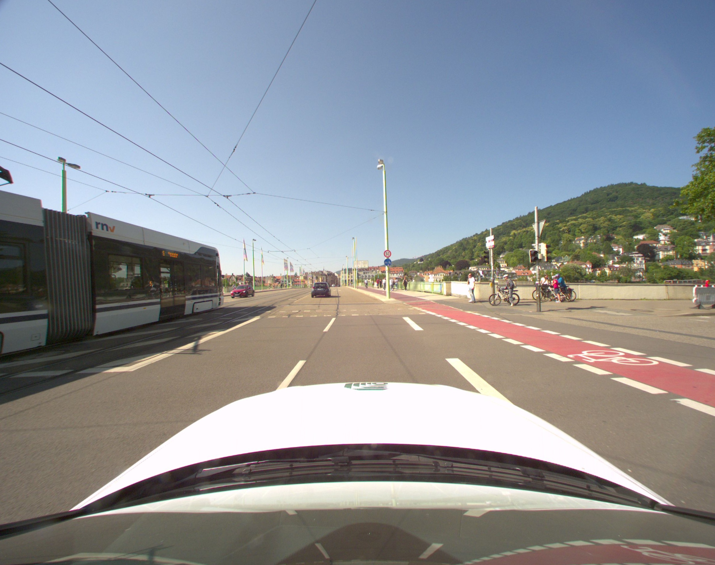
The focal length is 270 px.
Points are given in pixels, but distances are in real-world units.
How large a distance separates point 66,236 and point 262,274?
2210 inches

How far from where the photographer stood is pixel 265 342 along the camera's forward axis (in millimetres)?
6729

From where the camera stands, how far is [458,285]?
779 inches

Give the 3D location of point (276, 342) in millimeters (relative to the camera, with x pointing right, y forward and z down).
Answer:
(-2166, 6742, 1535)

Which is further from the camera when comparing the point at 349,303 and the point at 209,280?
the point at 349,303

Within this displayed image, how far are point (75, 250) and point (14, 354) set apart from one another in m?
2.73

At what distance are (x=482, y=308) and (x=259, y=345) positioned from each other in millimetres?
11155

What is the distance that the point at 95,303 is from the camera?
7630 mm

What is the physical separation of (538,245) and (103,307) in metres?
16.5

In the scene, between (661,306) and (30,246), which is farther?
(661,306)

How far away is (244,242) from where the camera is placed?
4921 centimetres

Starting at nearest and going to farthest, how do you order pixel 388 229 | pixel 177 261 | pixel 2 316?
1. pixel 2 316
2. pixel 177 261
3. pixel 388 229

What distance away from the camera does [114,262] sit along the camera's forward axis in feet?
26.8

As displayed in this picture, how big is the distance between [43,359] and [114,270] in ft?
10.8

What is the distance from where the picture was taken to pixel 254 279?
180ft

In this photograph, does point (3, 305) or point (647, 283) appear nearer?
point (3, 305)

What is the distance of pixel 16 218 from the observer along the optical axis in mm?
5884

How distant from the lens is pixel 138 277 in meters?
10.2

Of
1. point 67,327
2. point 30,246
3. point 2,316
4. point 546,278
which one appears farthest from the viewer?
point 546,278

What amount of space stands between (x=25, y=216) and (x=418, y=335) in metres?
9.72

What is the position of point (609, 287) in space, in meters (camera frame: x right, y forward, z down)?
(16.89, 18.28, 0.47)

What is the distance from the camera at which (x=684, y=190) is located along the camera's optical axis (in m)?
22.8

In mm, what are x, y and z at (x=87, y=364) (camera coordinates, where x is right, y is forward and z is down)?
(-5407, 5250, 1606)
